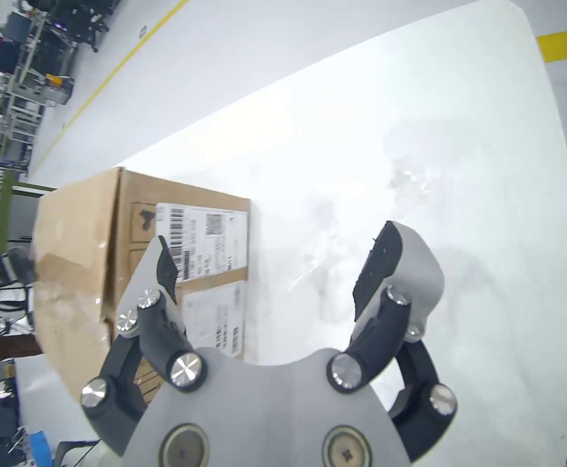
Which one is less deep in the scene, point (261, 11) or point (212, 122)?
Point (212, 122).
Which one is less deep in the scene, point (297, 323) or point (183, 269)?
Point (183, 269).
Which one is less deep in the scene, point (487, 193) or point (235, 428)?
Point (235, 428).
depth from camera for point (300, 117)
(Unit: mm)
266 mm.
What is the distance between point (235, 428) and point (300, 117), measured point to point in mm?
290 mm.
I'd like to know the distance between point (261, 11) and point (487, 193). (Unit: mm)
1543 mm.
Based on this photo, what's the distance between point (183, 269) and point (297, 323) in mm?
146 mm.
